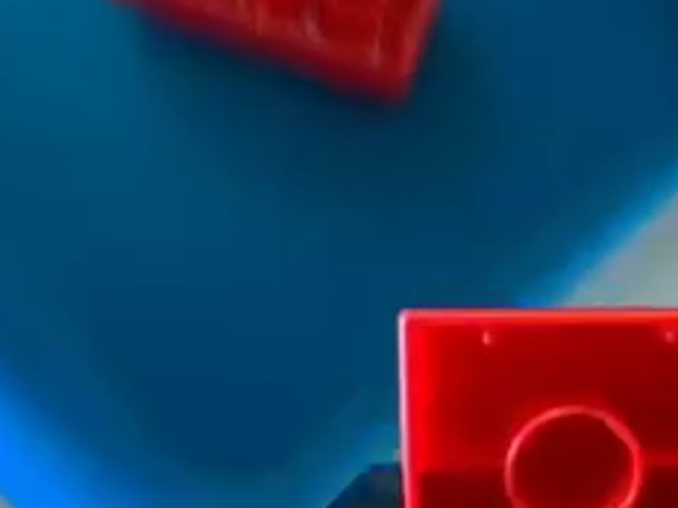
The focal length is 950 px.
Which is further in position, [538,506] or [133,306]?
[133,306]

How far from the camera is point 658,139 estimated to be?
21.7 centimetres

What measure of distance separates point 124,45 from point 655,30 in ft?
0.40

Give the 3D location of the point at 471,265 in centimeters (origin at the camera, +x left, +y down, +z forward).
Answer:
(-3.0, 0.3, 21.4)

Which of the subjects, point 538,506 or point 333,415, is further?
point 333,415

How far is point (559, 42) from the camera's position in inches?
8.76

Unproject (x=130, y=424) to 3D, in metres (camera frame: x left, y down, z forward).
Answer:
(0.044, 0.037, 0.208)

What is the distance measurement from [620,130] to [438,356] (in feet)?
0.49

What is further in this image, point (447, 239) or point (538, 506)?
point (447, 239)

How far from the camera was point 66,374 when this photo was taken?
0.21m

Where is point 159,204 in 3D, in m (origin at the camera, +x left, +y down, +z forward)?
(0.038, -0.010, 0.217)

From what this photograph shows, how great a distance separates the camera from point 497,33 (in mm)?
223

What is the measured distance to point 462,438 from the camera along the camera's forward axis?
0.277ft

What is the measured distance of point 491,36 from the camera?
0.732ft

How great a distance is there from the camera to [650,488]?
82 mm

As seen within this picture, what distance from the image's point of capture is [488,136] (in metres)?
0.22

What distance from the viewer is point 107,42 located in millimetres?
224

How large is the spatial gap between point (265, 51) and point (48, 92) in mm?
49

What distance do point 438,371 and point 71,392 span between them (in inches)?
5.32

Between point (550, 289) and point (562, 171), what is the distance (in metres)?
0.07
